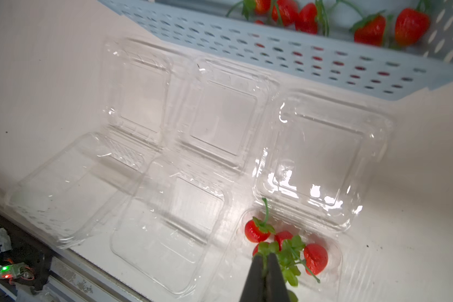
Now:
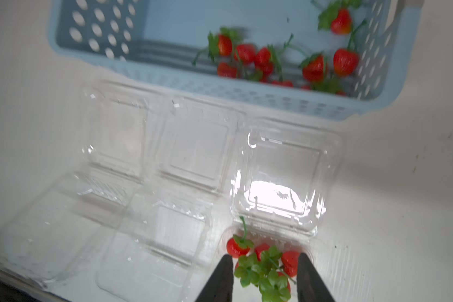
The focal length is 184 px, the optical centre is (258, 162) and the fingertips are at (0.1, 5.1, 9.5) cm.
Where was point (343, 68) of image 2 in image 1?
[407, 35]
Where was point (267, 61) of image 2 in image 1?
[312, 20]
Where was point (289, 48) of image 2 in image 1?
[342, 3]
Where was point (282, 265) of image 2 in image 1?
[304, 257]
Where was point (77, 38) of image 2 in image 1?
out of view
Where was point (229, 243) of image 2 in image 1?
[248, 226]
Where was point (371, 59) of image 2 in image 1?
out of view
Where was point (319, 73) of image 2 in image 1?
[377, 37]
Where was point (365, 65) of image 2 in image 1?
[444, 27]
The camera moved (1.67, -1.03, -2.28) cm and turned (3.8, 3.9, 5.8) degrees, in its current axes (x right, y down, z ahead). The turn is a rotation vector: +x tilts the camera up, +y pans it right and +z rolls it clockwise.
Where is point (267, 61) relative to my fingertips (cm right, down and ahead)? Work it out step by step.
In image 1: (312, 20)
Lens distortion: small
Without the rotation = (312, 20) rotated by (-3.8, -3.9, -5.8) degrees = (283, 37)
Disparity in y = 37 - 61 = -24 px
Pixels from centre = 37 - 162 = -125 px
Depth = (focal length × move down - pixels from centre × move ahead) / disparity = (184 × (-1.03) - (-125) × (-2.28)) / (-24) = (-189.52 - 285) / (-24) = -474.52 / (-24) = 19.8 cm
Right of the camera ≈ 0.9 cm
Down from the camera ≈ -10.1 cm
From the fingertips = (right, down, depth) - fingertips = (0.9, -10.1, 19.8) - (0.1, 5.1, 9.5) = (0.8, -15.2, 10.3) cm
Between the fingers? no
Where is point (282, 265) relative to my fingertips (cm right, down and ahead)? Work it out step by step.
In image 1: (304, 257)
Lens distortion: small
Without the rotation = (304, 257) rotated by (-3.8, -3.9, -5.8) degrees = (302, 267)
Disparity in x = 302 - 282 = 20 px
Pixels from centre = 302 - 258 = 44 px
Depth = (focal length × move right - pixels from centre × move ahead) / disparity = (184 × 1.67 - 44 × (-2.28)) / 20 = (307.28 - (-100.32)) / 20 = 407.6 / 20 = 20.4 cm
Right of the camera ≈ 2.6 cm
Down from the camera ≈ 10.7 cm
From the fingertips = (right, down, depth) - fingertips = (2.6, 10.7, 20.4) - (0.1, 5.1, 9.5) = (2.5, 5.6, 10.9) cm
Between the fingers? no
